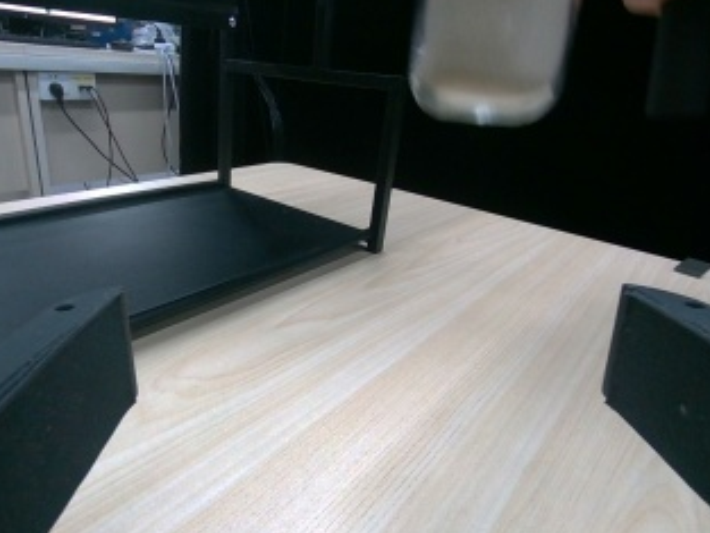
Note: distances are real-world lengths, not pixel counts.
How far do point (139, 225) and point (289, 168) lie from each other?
29.6cm

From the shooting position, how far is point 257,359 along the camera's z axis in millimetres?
236

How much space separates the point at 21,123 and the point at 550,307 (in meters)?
1.592

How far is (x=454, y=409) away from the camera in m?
0.218

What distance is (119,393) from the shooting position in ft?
0.267

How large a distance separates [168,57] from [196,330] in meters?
1.698

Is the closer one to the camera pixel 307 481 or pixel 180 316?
pixel 307 481

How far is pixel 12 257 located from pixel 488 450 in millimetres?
297

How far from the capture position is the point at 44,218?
35.9 centimetres

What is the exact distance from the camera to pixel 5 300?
0.251 metres

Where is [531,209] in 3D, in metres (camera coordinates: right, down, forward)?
(0.360, -0.116, 1.026)

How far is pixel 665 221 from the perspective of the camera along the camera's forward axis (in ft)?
2.908

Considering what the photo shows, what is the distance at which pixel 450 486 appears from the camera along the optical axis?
17.6 cm

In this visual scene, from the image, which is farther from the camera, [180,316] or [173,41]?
[173,41]

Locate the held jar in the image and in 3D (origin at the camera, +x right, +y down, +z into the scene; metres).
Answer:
(493, 55), at (0.047, -0.072, 0.171)

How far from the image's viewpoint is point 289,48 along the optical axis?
1.204m

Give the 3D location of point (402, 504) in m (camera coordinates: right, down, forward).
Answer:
(0.016, 0.080, 0.167)

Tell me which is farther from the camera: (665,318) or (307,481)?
(307,481)

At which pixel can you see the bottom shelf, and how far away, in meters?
(75,250), 0.316 meters
